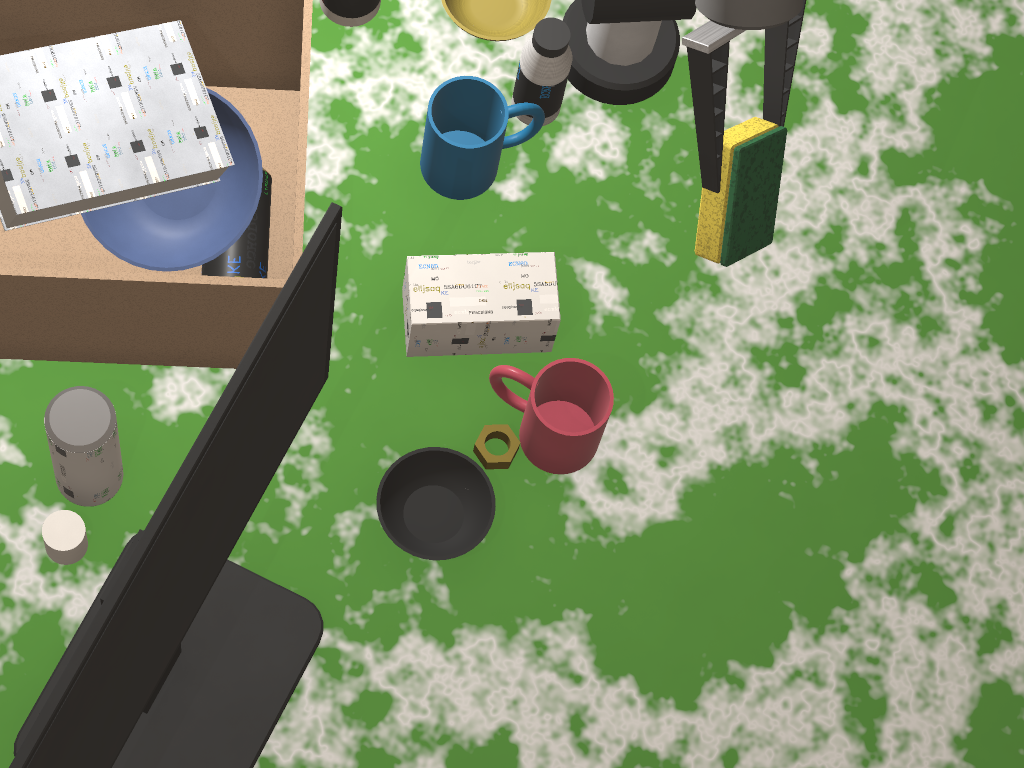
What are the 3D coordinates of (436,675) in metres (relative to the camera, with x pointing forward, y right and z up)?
(2.027, -0.059, -0.227)

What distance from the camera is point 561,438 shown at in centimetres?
202.1

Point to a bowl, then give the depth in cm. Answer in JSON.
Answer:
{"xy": [435, 503], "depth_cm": 207.4}

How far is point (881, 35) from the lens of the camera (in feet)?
7.461

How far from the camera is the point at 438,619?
204.4 cm

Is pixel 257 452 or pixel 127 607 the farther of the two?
pixel 257 452

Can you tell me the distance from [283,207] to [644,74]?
0.325 metres

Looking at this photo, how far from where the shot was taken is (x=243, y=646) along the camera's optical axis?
2.010 meters

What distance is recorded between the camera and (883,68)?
2.262m

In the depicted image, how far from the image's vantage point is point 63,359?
2.087m

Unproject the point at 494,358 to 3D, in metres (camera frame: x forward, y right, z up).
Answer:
(2.128, -0.014, 0.021)

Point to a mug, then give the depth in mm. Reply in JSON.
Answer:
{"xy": [559, 412], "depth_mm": 2112}

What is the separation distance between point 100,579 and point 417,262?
1.159ft

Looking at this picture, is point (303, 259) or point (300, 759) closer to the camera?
point (303, 259)

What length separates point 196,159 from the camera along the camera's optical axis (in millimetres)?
2004

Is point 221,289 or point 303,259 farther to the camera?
point 221,289

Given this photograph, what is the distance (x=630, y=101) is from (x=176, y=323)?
45.6 cm

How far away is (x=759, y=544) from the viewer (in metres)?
2.092

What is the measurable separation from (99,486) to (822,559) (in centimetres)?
57.8
